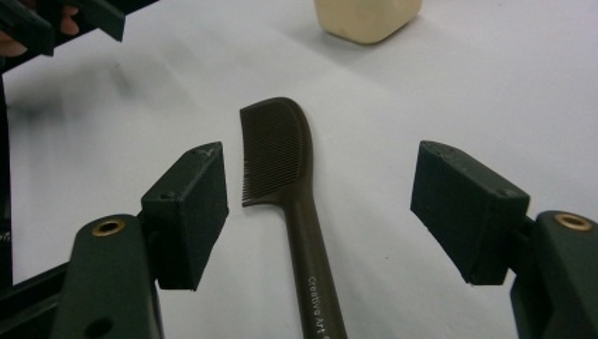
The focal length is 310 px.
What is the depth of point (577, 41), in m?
0.232
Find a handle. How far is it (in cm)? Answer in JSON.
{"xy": [322, 322], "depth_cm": 12.7}
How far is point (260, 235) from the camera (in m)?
0.182
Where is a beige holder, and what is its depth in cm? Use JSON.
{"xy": [361, 20], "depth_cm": 26.2}
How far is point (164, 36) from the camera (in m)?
0.410
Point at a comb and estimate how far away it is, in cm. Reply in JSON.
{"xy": [277, 136], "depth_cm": 22.5}
